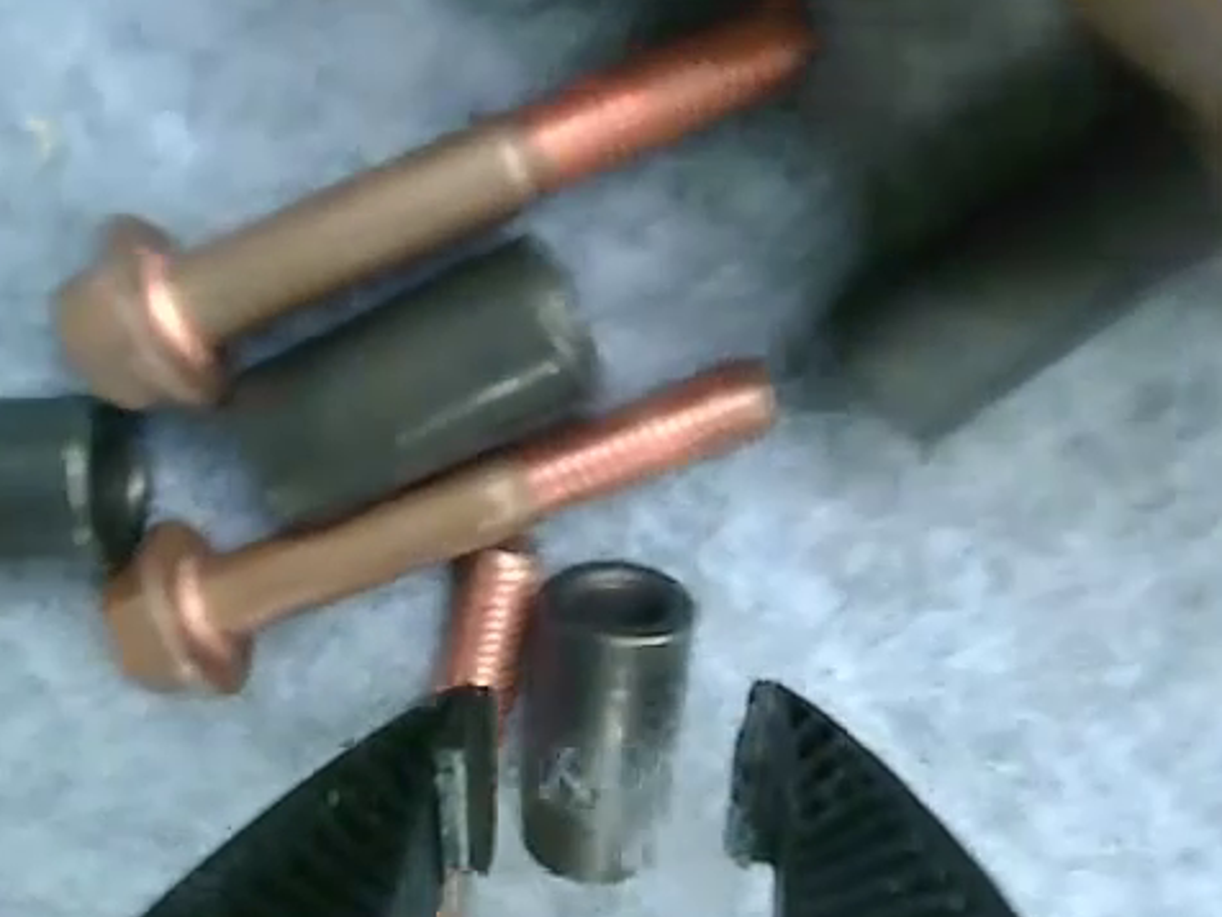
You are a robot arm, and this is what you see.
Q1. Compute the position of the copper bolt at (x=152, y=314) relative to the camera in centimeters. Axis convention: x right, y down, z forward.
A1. (-4.1, -1.7, 10.8)

